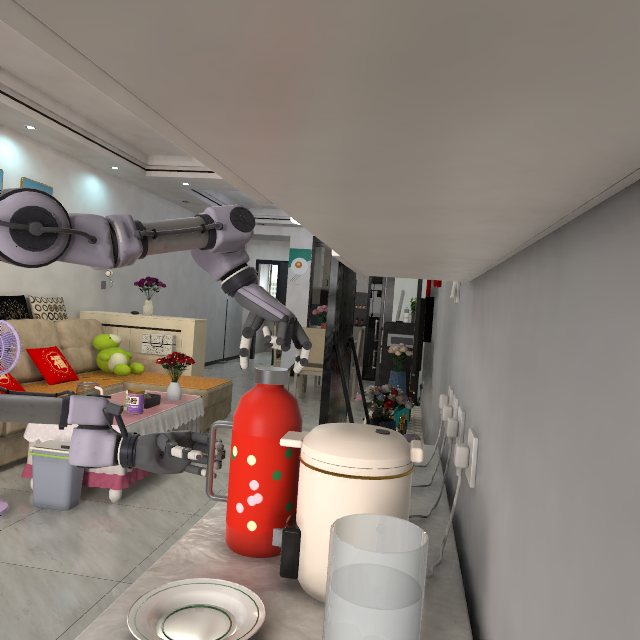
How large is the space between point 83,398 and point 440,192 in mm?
839

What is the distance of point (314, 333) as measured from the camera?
6898 millimetres

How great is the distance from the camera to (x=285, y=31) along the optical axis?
0.171 m

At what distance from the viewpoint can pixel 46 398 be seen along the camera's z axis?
3.267ft

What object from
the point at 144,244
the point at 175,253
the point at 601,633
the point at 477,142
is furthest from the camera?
the point at 175,253

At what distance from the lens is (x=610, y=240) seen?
35.5 cm

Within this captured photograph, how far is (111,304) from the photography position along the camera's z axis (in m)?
6.881

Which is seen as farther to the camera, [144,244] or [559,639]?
[144,244]

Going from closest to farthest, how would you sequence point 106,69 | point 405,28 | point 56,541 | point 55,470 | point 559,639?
point 405,28, point 106,69, point 559,639, point 56,541, point 55,470

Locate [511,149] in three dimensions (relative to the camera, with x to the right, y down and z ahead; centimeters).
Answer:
(9.3, -8.3, 27.3)

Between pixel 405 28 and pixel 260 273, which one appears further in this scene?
pixel 260 273

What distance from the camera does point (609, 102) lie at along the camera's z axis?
207mm

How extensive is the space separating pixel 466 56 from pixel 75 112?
578.0 cm

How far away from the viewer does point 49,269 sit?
567.4cm

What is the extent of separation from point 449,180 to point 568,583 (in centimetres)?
28.8

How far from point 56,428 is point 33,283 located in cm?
269.8

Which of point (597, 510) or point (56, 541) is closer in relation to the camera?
point (597, 510)

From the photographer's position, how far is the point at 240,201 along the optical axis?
916.7cm

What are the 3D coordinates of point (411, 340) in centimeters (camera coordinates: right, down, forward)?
(78.2, 17.5, 477.8)

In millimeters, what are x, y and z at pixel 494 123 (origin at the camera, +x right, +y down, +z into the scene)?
(74, -84, 238)

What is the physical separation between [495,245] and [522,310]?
0.260ft

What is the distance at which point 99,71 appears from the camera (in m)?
0.218

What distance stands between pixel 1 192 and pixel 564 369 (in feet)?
2.093
